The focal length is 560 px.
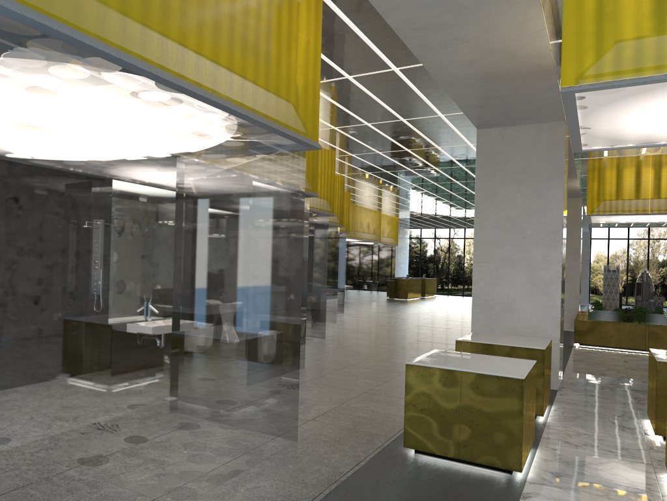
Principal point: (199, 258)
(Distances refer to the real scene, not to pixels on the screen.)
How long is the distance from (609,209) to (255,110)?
639 inches

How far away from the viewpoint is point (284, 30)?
6495 mm

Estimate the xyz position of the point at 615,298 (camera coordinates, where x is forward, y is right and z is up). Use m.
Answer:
(18.89, 14.18, -1.34)

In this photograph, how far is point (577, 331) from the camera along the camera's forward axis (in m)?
17.7

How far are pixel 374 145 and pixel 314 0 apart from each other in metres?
9.90

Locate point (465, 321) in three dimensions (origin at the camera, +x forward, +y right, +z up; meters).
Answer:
(25.06, 12.03, -2.80)

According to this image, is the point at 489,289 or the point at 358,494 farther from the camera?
the point at 489,289

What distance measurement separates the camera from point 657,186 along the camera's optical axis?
53.6ft

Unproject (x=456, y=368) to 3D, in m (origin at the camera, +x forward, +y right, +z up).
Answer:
(6.64, 3.08, -1.30)

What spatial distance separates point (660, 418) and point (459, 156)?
11.3 m

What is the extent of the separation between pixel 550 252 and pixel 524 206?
105 centimetres

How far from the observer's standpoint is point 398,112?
1282cm

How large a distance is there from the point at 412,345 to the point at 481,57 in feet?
34.8

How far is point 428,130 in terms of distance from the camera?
14437mm

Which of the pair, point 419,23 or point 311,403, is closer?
point 419,23

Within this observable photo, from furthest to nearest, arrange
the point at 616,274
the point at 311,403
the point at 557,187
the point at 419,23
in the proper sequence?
the point at 616,274, the point at 557,187, the point at 311,403, the point at 419,23

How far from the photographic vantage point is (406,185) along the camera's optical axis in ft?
79.5

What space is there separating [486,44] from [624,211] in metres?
13.0

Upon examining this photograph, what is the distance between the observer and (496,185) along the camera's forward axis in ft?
38.7

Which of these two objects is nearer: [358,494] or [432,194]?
[358,494]

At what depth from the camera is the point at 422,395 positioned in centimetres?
680

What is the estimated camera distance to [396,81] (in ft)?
35.0

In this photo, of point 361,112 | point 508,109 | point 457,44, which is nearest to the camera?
point 457,44
